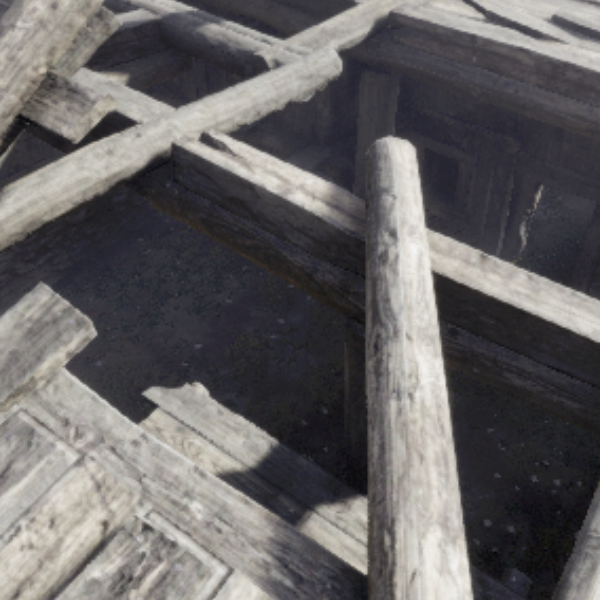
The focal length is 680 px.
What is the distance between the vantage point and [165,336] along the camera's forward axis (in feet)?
39.0

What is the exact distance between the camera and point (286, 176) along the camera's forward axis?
18.2 feet

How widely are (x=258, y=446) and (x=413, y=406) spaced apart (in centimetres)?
420

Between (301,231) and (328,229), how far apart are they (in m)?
0.32

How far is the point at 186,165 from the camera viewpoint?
19.5 ft

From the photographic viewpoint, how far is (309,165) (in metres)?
10.2

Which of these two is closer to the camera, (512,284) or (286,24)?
(512,284)

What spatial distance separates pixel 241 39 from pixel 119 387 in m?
5.91

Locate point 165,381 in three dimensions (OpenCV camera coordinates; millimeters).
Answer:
(-2042, 1227, 11222)

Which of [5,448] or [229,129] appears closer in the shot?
[5,448]

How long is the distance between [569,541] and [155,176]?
7.22 meters

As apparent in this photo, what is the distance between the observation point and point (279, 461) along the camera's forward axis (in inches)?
282

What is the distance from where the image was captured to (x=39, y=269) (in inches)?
485

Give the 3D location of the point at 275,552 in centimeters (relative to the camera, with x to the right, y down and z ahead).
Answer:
(-9, 115, 328)

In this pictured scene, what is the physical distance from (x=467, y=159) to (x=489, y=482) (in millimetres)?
5543

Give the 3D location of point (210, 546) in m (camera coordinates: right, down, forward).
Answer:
(-0.39, 1.12, 3.34)

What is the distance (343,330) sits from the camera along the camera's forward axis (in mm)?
11902

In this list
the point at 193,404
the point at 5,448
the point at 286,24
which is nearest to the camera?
the point at 5,448

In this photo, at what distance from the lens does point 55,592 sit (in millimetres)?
3286

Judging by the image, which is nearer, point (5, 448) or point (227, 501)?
point (227, 501)

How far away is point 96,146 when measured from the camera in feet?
18.9

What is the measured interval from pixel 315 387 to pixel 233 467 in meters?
3.72

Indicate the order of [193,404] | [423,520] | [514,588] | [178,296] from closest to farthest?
1. [423,520]
2. [514,588]
3. [193,404]
4. [178,296]
